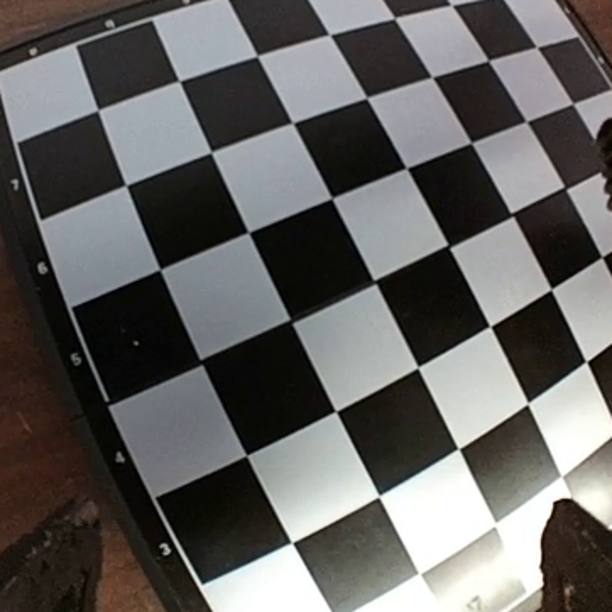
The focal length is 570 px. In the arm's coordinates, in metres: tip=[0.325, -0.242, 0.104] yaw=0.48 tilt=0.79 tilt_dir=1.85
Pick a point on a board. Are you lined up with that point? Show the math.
Board: at (342, 293)
Spot straight below the gripper: (275, 494)
Gap right in the image: about 0.020 m
Gap up in the image: about 0.065 m
Image right, in the arm's axes = (cos(yaw), sin(yaw)) = (cos(0.48), sin(0.48)) = (0.887, 0.462)
Image up, in the arm's axes = (-sin(yaw), cos(yaw)) = (-0.462, 0.887)
Move = gap right * image right + gap up * image up = 0.020 * (0.887, 0.462) + 0.065 * (-0.462, 0.887) = (-0.012, 0.067) m
Target = tip + move = (0.325, -0.242) + (-0.012, 0.067) = (0.313, -0.175) m
Distance to move = sqrt((-0.012)^2 + 0.067^2) = 0.068 m
Lined up (within 0.02 m)? 0.068 >= 0.02, so no
